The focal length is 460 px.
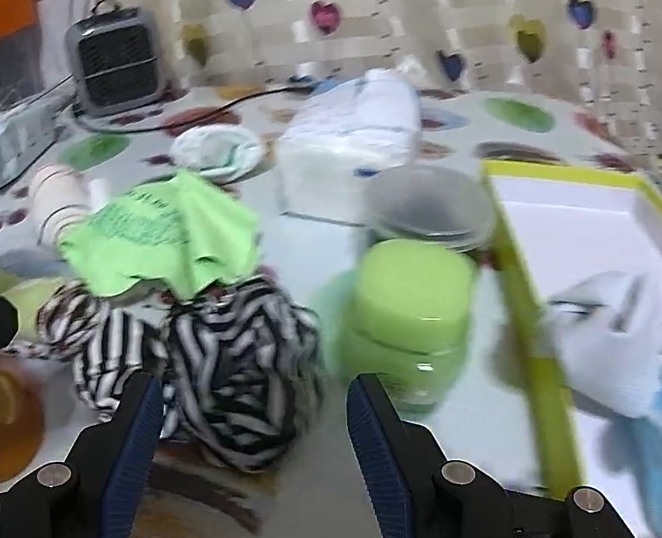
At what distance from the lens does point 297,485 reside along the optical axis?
171 mm

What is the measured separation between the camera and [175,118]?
0.49 metres

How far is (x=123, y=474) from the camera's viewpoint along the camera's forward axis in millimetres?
76

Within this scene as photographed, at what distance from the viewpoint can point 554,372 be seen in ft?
0.59

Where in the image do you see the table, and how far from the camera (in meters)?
[329, 516], 0.161 meters

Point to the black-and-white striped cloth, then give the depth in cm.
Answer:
(209, 359), 18.1 cm

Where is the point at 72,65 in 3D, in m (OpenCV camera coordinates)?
(-0.305, -0.252, 0.456)

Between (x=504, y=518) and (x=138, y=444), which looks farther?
(x=138, y=444)

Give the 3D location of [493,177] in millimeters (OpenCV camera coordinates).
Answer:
(122, -66, 323)

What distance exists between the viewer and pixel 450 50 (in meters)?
0.61

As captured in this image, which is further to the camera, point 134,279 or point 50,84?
point 50,84

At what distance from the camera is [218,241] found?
0.843 feet

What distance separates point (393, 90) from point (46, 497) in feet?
1.01

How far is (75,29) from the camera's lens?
435 millimetres

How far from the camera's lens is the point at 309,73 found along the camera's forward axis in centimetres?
62.3

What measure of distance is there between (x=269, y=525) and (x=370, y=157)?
210 mm

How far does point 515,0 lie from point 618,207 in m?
0.42

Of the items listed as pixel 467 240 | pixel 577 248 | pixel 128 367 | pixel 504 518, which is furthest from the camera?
pixel 577 248

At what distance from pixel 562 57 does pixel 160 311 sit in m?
0.66
